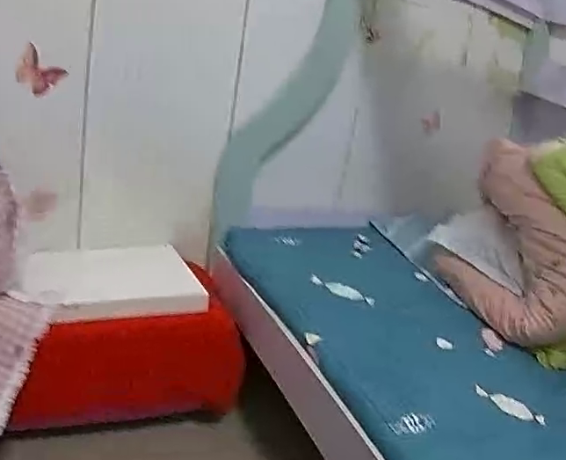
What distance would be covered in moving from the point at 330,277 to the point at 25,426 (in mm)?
860

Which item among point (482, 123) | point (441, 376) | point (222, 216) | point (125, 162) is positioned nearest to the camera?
point (441, 376)

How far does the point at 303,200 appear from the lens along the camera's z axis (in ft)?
5.479

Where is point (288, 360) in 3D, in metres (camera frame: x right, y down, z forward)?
(0.016, 0.282, 1.163)

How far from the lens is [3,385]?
977 mm

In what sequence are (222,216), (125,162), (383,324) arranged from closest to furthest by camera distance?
(383,324)
(125,162)
(222,216)

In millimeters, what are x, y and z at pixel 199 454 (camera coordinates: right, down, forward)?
(-204, 570, 1282)

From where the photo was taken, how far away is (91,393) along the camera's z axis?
1.179m

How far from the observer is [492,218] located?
1.461 metres

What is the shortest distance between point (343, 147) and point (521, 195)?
56.7 cm

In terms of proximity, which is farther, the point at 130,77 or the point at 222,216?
the point at 222,216

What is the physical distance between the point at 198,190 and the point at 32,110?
20.00 inches

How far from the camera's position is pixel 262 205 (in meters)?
1.609

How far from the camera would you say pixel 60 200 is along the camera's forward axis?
1.342 metres

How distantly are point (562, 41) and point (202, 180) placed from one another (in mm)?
1473

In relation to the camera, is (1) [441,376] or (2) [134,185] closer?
(1) [441,376]

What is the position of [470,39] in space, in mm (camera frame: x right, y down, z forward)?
(671, -678, 1723)

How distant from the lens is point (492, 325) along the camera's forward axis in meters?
1.331

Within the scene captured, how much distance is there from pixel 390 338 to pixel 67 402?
77.5 cm

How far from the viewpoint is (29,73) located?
1.189 metres

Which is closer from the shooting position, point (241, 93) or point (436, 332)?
point (436, 332)

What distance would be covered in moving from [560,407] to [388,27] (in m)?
1.149

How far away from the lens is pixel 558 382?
3.855 ft
